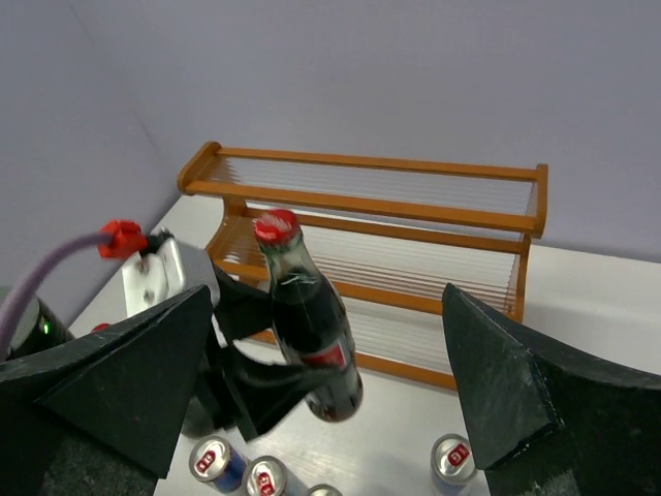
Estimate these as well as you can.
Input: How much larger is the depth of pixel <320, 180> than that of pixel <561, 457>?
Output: 52.2 centimeters
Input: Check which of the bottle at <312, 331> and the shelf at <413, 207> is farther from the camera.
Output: The shelf
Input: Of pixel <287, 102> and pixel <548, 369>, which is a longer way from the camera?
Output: Pixel <287, 102>
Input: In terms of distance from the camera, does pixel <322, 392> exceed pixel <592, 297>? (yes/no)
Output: No
